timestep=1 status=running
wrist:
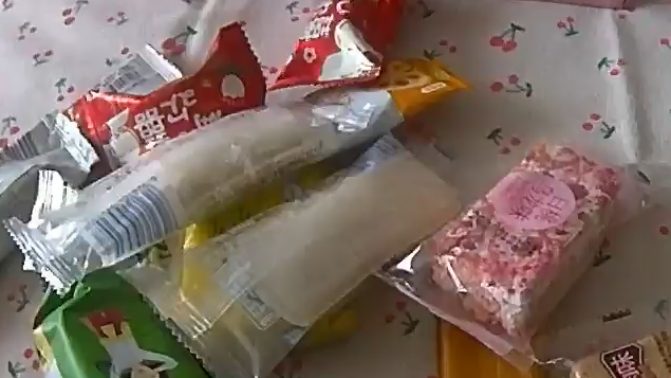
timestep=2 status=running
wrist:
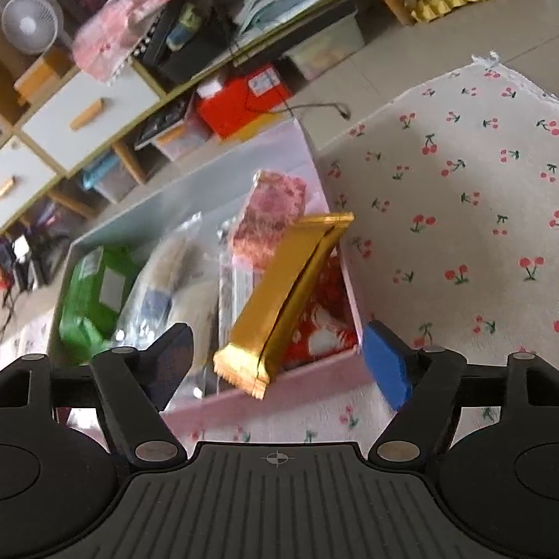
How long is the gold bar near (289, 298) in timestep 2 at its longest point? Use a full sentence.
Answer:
Along its longest axis, the gold bar near (289, 298) in timestep 2 measures 10.5cm.
